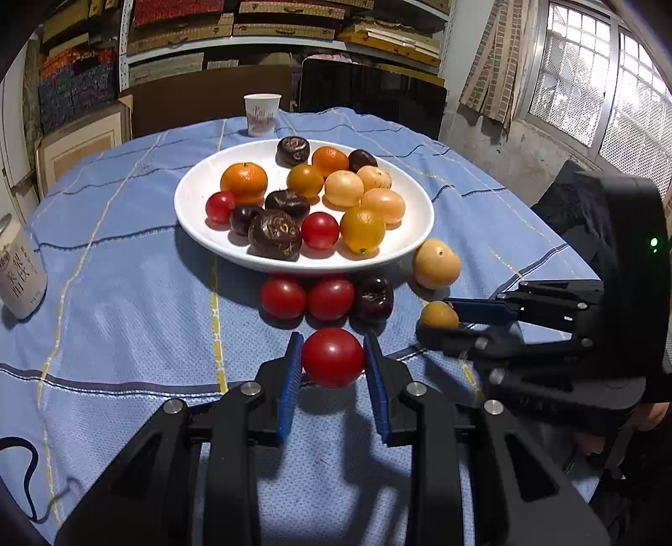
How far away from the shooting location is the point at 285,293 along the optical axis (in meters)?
0.16

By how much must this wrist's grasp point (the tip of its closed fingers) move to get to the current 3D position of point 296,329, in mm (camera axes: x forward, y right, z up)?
(35, -23, 0)

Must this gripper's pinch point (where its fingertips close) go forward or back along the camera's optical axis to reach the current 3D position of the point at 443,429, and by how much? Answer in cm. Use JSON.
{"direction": "back", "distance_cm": 7.1}

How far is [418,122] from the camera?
1.40m

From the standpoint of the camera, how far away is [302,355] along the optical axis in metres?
0.11

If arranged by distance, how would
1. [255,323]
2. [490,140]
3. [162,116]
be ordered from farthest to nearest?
[490,140] > [162,116] > [255,323]

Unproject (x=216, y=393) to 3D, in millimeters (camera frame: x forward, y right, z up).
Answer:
(126, -66, -66)

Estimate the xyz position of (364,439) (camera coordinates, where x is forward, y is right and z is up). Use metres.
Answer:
(0.120, 0.018, -0.089)

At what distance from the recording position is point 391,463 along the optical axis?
11.1cm

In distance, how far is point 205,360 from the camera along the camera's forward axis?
0.14 metres

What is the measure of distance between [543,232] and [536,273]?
14.6 cm

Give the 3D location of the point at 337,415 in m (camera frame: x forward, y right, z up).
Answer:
(0.129, 0.003, -0.077)

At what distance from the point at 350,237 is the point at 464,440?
0.520ft

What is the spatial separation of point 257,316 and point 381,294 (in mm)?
84

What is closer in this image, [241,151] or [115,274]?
[115,274]

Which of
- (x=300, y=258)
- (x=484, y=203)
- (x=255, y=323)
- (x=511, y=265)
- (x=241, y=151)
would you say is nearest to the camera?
(x=255, y=323)

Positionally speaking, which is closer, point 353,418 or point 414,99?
point 353,418

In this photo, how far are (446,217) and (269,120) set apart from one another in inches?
14.57

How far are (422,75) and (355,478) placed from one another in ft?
6.00

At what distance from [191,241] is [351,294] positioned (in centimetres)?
15.4

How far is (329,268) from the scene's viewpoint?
157mm

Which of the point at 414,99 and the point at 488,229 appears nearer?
the point at 488,229

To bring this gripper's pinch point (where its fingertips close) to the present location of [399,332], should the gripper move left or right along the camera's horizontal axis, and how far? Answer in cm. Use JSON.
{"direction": "right", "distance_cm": 4.8}

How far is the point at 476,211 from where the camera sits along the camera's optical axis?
332 millimetres

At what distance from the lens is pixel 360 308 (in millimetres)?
162

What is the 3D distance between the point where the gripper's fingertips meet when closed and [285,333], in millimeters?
43

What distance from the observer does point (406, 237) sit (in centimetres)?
22.5
